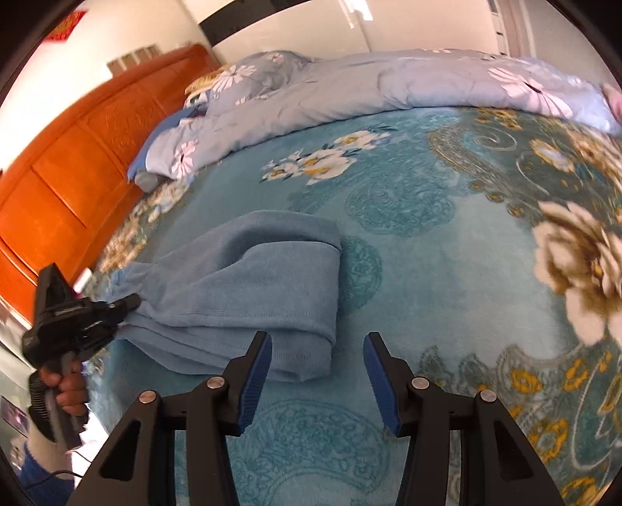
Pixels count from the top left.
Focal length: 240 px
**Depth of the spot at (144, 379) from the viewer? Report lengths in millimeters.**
221

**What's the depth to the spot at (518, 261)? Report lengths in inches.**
5.6

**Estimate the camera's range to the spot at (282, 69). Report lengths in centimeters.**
88.4

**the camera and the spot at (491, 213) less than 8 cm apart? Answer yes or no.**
no

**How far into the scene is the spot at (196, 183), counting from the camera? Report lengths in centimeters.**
53.6

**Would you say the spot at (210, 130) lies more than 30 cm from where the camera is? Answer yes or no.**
yes

